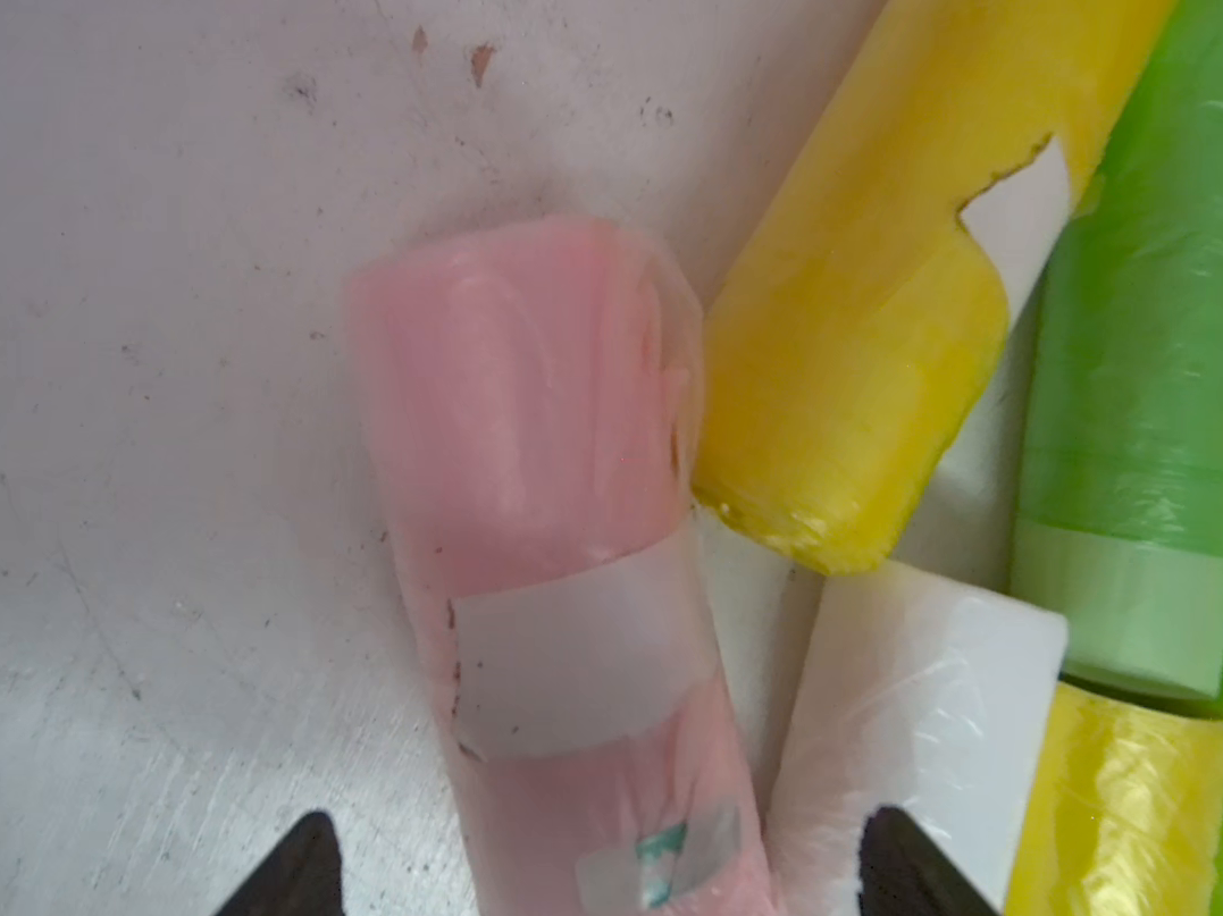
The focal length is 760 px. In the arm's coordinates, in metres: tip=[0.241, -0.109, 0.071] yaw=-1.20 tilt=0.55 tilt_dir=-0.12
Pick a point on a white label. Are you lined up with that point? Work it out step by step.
White label: pixel (584, 655)
Spot straight below the gripper: (560, 799)
Error right in the picture ≈ 0.004 m
Error up in the picture ≈ 0.020 m
Picture right, in the arm's axes = (cos(yaw), sin(yaw)) = (cos(-1.20), sin(-1.20)) = (0.362, -0.932)
Picture up, in the arm's axes = (-sin(yaw), cos(yaw)) = (0.932, 0.362)
Move = error right × picture right + error up × picture up = 0.004 × (0.362, -0.932) + 0.020 × (0.932, 0.362) = (0.020, 0.004) m
Goal = tip + move = (0.241, -0.109) + (0.020, 0.004) = (0.261, -0.105) m
Distance to move = √(0.020² + 0.004²) = 0.02040 m
Lined up (within 0.02 m)? 0.02040 ≥ 0.02, so no
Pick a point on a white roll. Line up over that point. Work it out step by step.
White roll: pixel (932, 660)
Spot straight below the gripper: (560, 799)
Error right in the picture ≈ 0.072 m
Error up in the picture ≈ 0.012 m
Picture right, in the arm's axes = (cos(yaw), sin(yaw)) = (cos(-1.20), sin(-1.20)) = (0.362, -0.932)
Picture up, in the arm's axes = (-sin(yaw), cos(yaw)) = (0.932, 0.362)
Move = error right × picture right + error up × picture up = 0.072 × (0.362, -0.932) + 0.012 × (0.932, 0.362) = (0.037, -0.063) m
Goal = tip + move = (0.241, -0.109) + (0.037, -0.063) = (0.278, -0.172) m
Distance to move = √(0.037² + (-0.063)²) = 0.073 m
Already lined up (within 0.02 m)? 0.073 ≥ 0.02, so no
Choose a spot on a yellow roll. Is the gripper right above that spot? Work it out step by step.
Yellow roll: pixel (887, 267)
Spot straight below the gripper: (560, 799)
Error right in the picture ≈ 0.058 m
Error up in the picture ≈ 0.076 m
Picture right, in the arm's axes = (cos(yaw), sin(yaw)) = (cos(-1.20), sin(-1.20)) = (0.362, -0.932)
Picture up, in the arm's axes = (-sin(yaw), cos(yaw)) = (0.932, 0.362)
Move = error right × picture right + error up × picture up = 0.058 × (0.362, -0.932) + 0.076 × (0.932, 0.362) = (0.092, -0.027) m
Goal = tip + move = (0.241, -0.109) + (0.092, -0.027) = (0.333, -0.136) m
Distance to move = √(0.092² + (-0.027)²) = 0.096 m
Lined up (within 0.02 m)? 0.096 ≥ 0.02, so no
